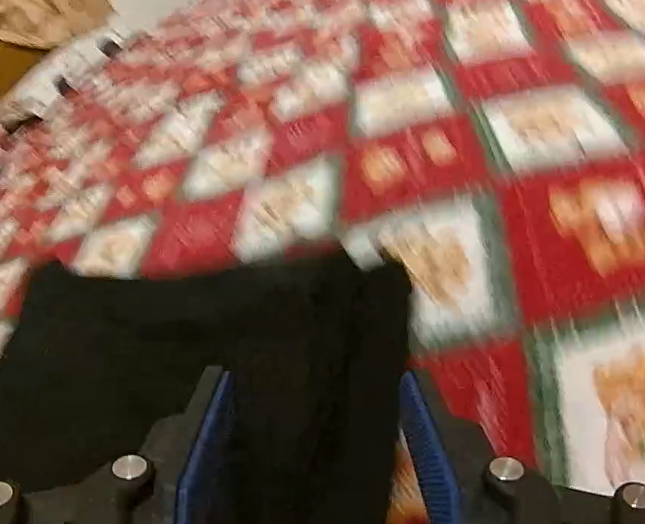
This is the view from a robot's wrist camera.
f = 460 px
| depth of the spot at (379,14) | 55 cm |
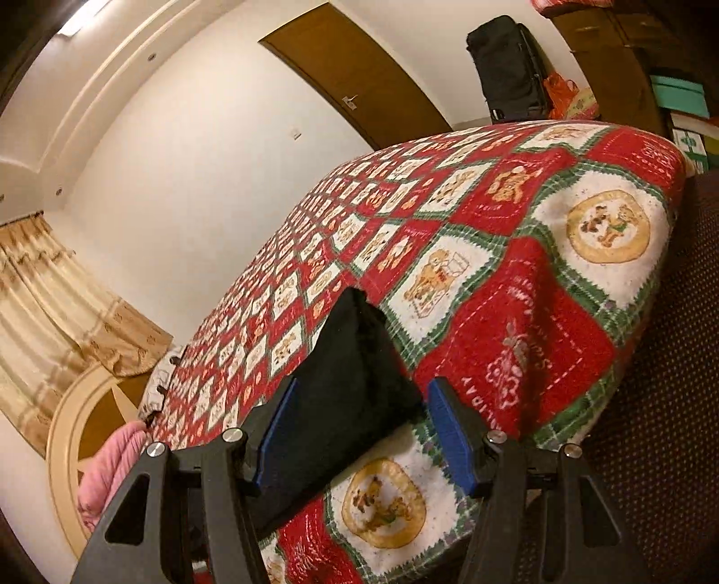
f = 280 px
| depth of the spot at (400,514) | 10 cm |
